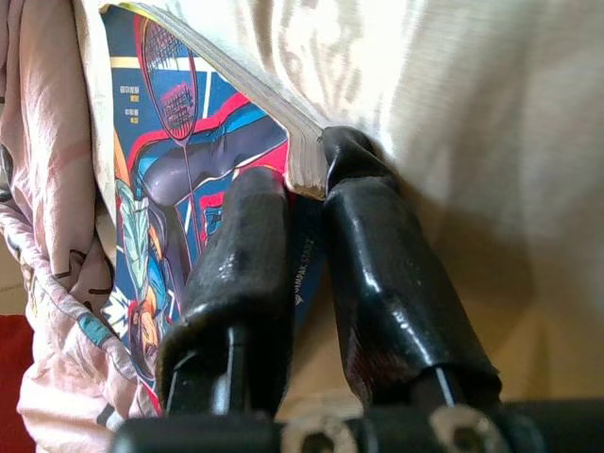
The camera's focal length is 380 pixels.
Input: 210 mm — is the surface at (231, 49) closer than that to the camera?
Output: yes
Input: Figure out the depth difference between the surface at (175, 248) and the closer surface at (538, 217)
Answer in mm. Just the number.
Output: 114
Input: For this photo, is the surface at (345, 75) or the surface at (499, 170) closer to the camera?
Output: surface at (499, 170)
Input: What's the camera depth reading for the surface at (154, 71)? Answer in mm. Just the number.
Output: 165
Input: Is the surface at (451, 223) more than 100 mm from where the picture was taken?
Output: no
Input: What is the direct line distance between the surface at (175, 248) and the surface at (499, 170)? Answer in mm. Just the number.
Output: 150
